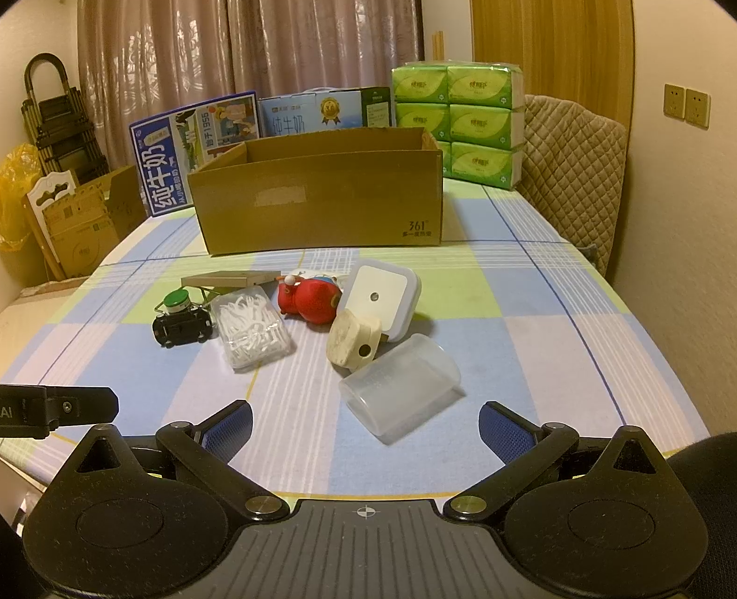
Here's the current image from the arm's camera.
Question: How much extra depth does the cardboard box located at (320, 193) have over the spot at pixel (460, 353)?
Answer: roughly 12.9 cm

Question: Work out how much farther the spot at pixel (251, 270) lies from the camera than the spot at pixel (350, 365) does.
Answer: roughly 18.6 cm

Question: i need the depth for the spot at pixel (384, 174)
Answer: roughly 39.6 cm

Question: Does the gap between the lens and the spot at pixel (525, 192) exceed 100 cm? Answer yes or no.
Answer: no

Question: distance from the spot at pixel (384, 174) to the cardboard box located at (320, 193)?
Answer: roughly 8.2 cm

